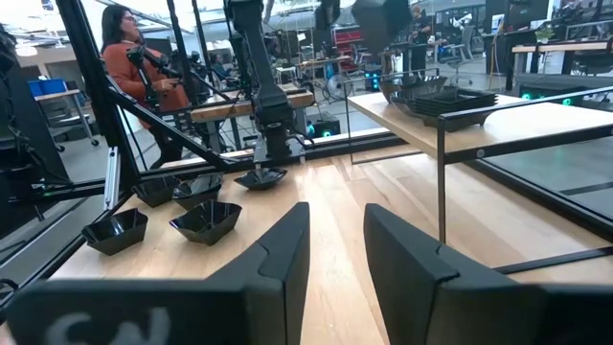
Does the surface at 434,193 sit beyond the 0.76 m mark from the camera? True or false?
False.
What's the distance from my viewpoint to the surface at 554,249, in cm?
The depth is 36.3 cm.
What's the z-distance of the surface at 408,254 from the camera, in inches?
Approximately 2.8 in.
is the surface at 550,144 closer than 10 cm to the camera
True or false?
False.
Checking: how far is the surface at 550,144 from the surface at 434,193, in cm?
Approximately 25.1 cm.
